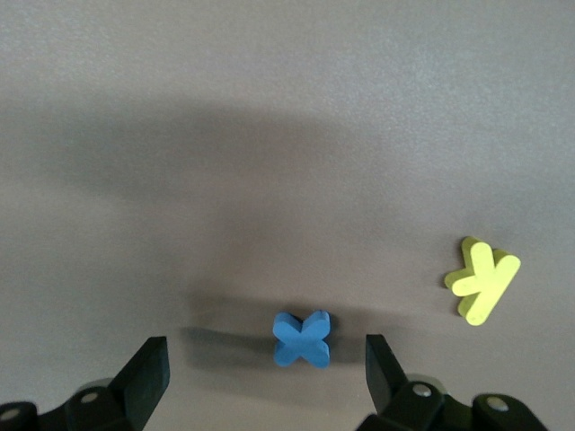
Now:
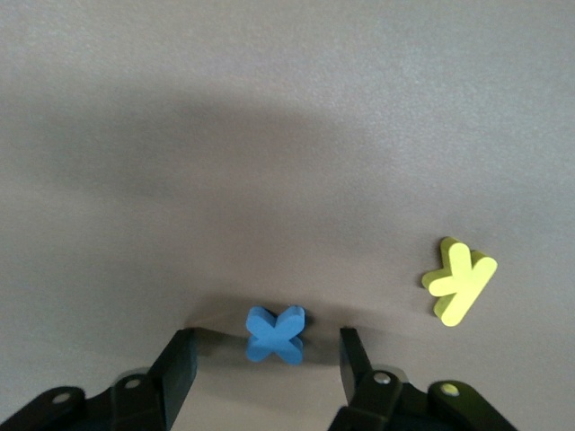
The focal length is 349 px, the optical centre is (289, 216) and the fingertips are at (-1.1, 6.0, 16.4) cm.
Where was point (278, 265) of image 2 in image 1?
[301, 271]
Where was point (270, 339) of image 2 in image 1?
[297, 344]
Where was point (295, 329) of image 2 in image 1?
[321, 334]
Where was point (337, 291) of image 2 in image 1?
[360, 294]
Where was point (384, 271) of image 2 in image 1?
[407, 273]
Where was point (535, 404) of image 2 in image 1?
[568, 401]
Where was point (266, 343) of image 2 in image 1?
[293, 348]
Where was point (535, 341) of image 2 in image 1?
[563, 337]
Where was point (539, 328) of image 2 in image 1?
[567, 324]
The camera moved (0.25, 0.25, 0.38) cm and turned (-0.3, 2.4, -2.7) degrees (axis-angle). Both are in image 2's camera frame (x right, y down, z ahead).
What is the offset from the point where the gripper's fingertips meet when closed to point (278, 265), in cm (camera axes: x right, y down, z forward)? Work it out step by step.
In image 1: (301, 271)
Lens distortion: small
Without the rotation = (301, 271) rotated by (0.3, -2.4, 2.7) degrees = (284, 269)
Parallax in x = 284 - 278 = 6 px, too small to triangulate
Depth by eye ≈ 14.4 cm
Right of the camera = (x - centre x) · depth / focal length = (278 - 289) · 14.4 / 349 = -0.5 cm
Down from the camera = (y - centre y) · depth / focal length = (265 - 216) · 14.4 / 349 = 2.0 cm
From the fingertips = (right, down, depth) - fingertips = (-0.5, 2.0, 14.4) - (-1.1, 6.0, 16.4) = (0.6, -4.0, -2.0) cm
Between the fingers? no
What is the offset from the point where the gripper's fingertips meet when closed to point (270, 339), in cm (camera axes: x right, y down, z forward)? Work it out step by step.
In image 1: (297, 344)
Lens distortion: small
Without the rotation = (297, 344) rotated by (0.3, -2.4, 2.7) degrees = (276, 342)
Parallax in x = 276 - 270 = 6 px, too small to triangulate
Depth by eye ≈ 14.5 cm
Right of the camera = (x - centre x) · depth / focal length = (270 - 289) · 14.5 / 349 = -0.8 cm
Down from the camera = (y - centre y) · depth / focal length = (339 - 216) · 14.5 / 349 = 5.1 cm
From the fingertips = (right, down, depth) - fingertips = (-0.8, 5.1, 14.5) - (-1.1, 6.0, 16.4) = (0.3, -0.9, -1.9) cm
Between the fingers? maybe
